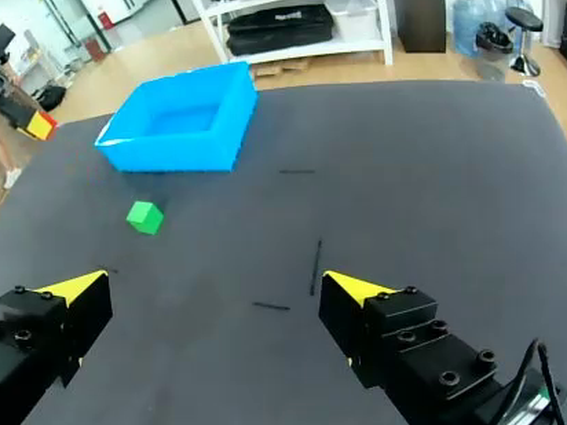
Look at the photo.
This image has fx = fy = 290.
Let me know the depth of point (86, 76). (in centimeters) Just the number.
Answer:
303.7
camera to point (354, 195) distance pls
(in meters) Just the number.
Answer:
0.316
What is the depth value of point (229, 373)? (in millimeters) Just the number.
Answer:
237
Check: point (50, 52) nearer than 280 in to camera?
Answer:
yes
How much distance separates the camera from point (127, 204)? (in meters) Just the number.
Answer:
0.389
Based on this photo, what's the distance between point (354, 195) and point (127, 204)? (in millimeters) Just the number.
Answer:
317
